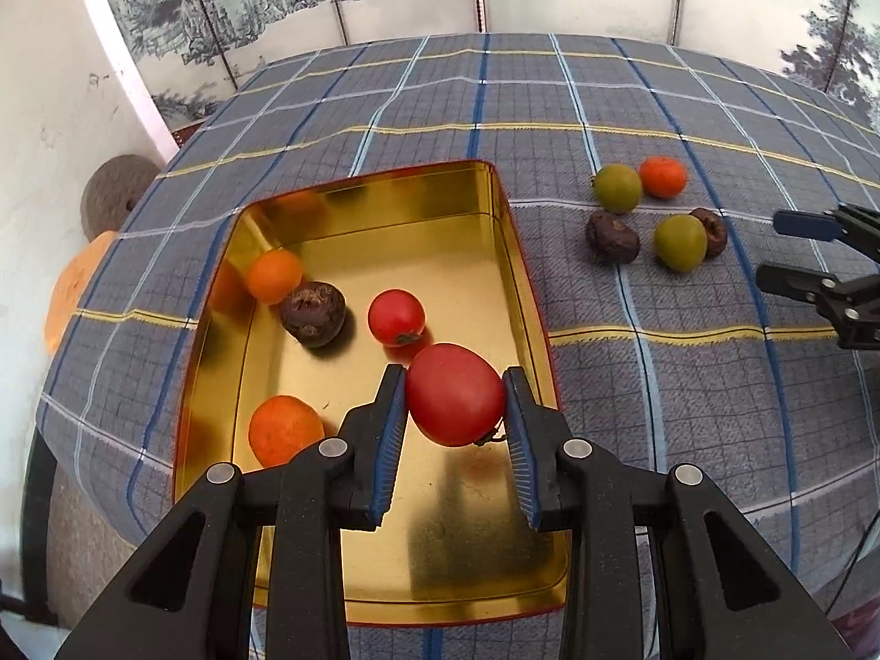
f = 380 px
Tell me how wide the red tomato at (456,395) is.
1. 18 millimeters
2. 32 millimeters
2. 32 millimeters
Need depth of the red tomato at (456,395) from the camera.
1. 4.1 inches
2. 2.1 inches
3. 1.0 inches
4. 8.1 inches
1. 4.1 inches
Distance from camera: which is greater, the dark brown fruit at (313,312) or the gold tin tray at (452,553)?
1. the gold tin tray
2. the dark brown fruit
2. the dark brown fruit
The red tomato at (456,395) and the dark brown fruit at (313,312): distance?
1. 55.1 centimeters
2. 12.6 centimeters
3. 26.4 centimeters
2. 12.6 centimeters
